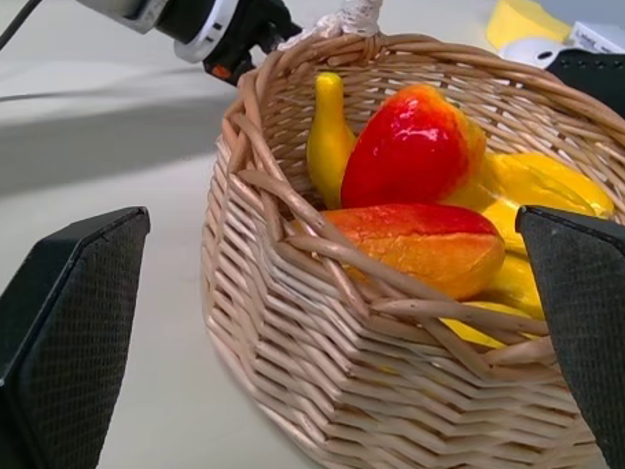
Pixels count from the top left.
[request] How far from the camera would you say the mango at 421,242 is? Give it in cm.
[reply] 21.5 centimeters
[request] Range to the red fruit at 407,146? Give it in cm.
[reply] 24.6 centimeters
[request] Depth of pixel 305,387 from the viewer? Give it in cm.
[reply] 18.6 centimeters
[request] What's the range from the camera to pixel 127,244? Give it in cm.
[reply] 8.9 centimeters
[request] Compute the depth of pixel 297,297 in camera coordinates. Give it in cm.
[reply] 16.7 centimeters
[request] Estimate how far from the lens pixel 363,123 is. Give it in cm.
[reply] 29.7 centimeters
